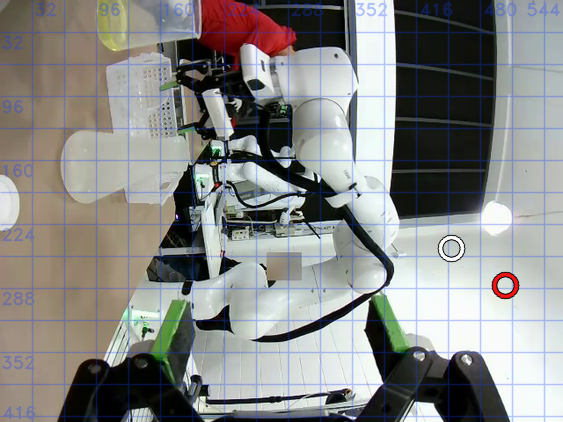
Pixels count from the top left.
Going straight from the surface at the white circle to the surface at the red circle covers 1.08 m.
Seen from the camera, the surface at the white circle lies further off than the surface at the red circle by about 0.93 m.
